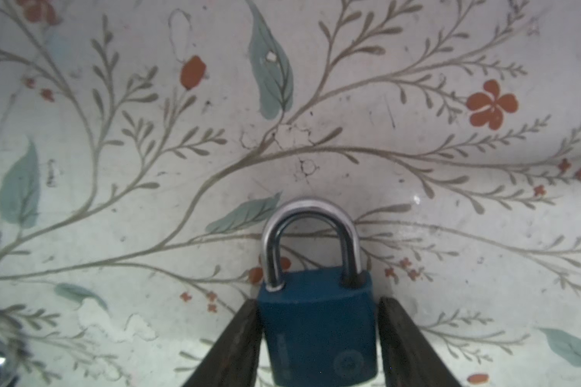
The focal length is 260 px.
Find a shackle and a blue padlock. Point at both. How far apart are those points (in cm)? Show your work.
Shackle: pixel (307, 207), depth ~ 8.2 cm
Blue padlock: pixel (317, 306), depth ~ 8.0 cm
Difference across the image ~ 2.9 cm
Depth difference = 8.2 - 8.0 = 0.2 cm
Straight-line distance = sqrt(difference across the image**2 + depth difference**2) = sqrt(2.9**2 + 0.2**2) = 2.9 cm
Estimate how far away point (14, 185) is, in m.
0.088
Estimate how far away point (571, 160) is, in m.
0.082
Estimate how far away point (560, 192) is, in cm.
8.4
